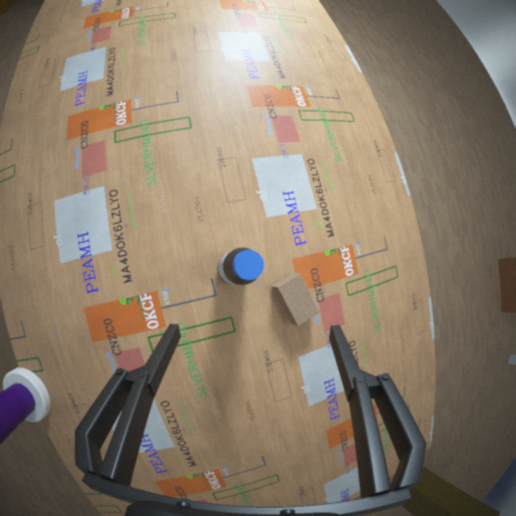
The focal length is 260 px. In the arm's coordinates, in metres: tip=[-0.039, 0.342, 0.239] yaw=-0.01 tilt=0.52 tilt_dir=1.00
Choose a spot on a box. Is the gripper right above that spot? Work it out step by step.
Box: pixel (295, 299)
Spot straight below the gripper: (221, 305)
Error right in the picture ≈ 0.099 m
Error up in the picture ≈ 0.007 m
Picture right, in the arm's axes = (cos(yaw), sin(yaw)) = (cos(-0.01), sin(-0.01)) = (1.000, -0.010)
Picture up, in the arm's axes = (-sin(yaw), cos(yaw)) = (0.010, 1.000)
Move = error right × picture right + error up × picture up = 0.099 × (1.000, -0.010) + 0.007 × (0.010, 1.000) = (0.099, 0.006) m
Target = tip + move = (-0.039, 0.342) + (0.099, 0.006) = (0.060, 0.348) m
Distance to move = √(0.099² + 0.006²) = 0.099 m
Lined up (within 0.02 m)? 0.099 ≥ 0.02, so no
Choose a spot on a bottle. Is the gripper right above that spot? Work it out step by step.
Bottle: pixel (242, 266)
Spot straight below the gripper: (221, 305)
Error right in the picture ≈ 0.009 m
Error up in the picture ≈ 0.050 m
Picture right, in the arm's axes = (cos(yaw), sin(yaw)) = (cos(-0.01), sin(-0.01)) = (1.000, -0.010)
Picture up, in the arm's axes = (-sin(yaw), cos(yaw)) = (0.010, 1.000)
Move = error right × picture right + error up × picture up = 0.009 × (1.000, -0.010) + 0.050 × (0.010, 1.000) = (0.009, 0.050) m
Target = tip + move = (-0.039, 0.342) + (0.009, 0.050) = (-0.030, 0.392) m
Distance to move = √(0.009² + 0.050²) = 0.051 m
Lined up (within 0.02 m)? 0.051 ≥ 0.02, so no
